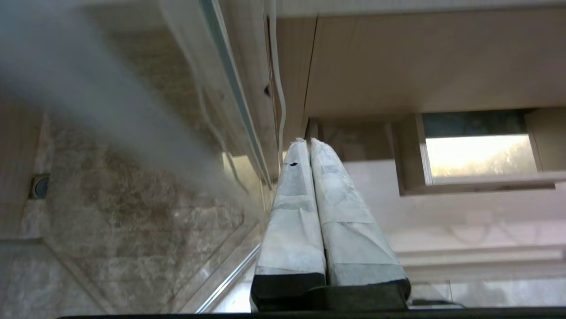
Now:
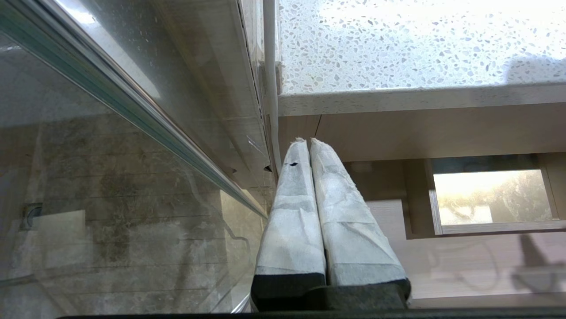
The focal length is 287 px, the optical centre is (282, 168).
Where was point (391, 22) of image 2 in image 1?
out of view
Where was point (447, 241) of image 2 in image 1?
[439, 198]
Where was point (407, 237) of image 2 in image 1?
[401, 194]
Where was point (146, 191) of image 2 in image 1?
[149, 161]
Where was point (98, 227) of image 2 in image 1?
[103, 195]
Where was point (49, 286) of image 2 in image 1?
[57, 251]
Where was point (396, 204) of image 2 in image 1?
[390, 163]
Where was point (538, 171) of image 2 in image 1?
[527, 138]
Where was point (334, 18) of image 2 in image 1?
out of view
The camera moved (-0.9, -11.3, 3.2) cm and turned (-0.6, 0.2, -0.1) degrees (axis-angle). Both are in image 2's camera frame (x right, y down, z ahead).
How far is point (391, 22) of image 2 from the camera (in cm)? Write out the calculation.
Match in image 1: out of view, so can't triangulate
Estimated depth ≈ 23.6 cm
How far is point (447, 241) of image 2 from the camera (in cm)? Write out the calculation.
Match in image 1: (439, 198)
Lens distortion: small
With the camera's turn undone = (439, 198) rotated by (0.6, -0.2, 0.1) degrees = (437, 195)
Disparity in y = 195 - 241 = -46 px
Pixels from centre = 195 - 168 = 27 px
Depth = (focal length × move down - pixels from centre × move ahead) / disparity = (287 × (-11.3) - 27 × 3.2) / (-46) = (-3243.1 - 86.4) / (-46) = -3329.5 / (-46) = 72.4 cm
